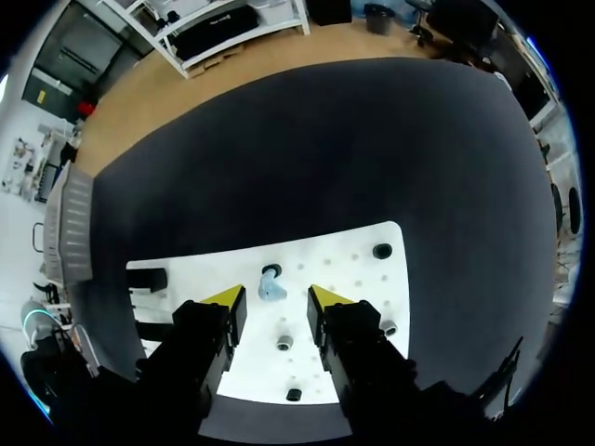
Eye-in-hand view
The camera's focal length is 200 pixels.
Need the farther of point x=304, y=78 and point x=324, y=281 from the camera. Reply in plain English. Point x=304, y=78, I'd say.
quick q: point x=278, y=268 farther from cam than the blue earbud at pixel x=271, y=289? yes
dist the blue earbud at pixel x=271, y=289 to point x=304, y=78? (in inches) Reply in plain English. About 8.0 in, straight-line.
How much farther than point x=234, y=305 is point x=270, y=98 from the camera? (in inches) Reply in plain English. Around 3.3 in deeper.
From the camera, how far is point x=405, y=117? (in inches) Reply in plain English. Approximately 5.6 in.
Depth of point x=361, y=247 from the viewer? (in inches) Reply in plain English. The depth is 5.2 in.
From point x=324, y=281, how far is point x=234, y=305? (in inches) Reply in plain English. Straight line: 2.7 in.
